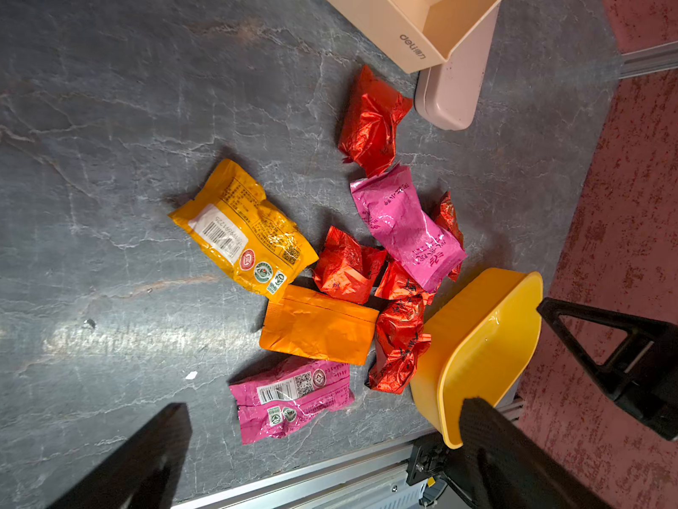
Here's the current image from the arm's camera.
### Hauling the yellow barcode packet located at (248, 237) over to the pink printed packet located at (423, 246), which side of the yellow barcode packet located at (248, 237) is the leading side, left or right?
right

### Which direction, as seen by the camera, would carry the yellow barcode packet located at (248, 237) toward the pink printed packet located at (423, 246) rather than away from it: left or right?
right

